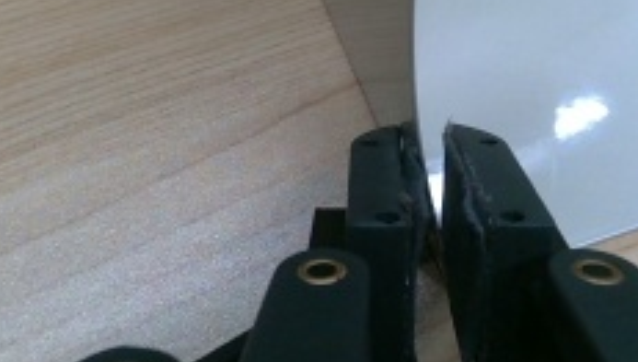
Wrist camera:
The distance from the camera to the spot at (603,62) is 13.2 cm.
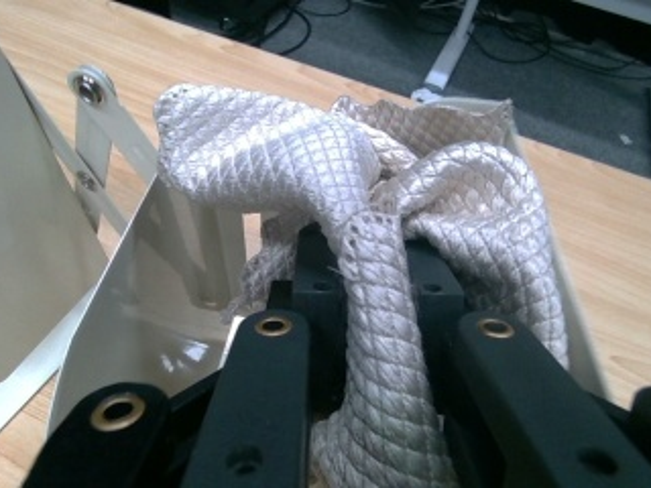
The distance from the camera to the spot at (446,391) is 7.5 cm.
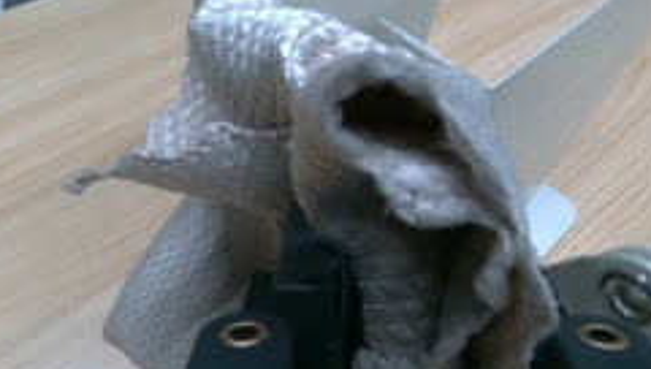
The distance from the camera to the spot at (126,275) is 23.5 cm.
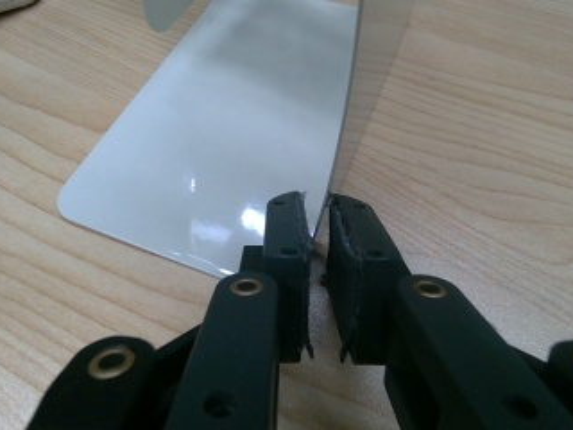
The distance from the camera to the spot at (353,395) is 9.6 cm.
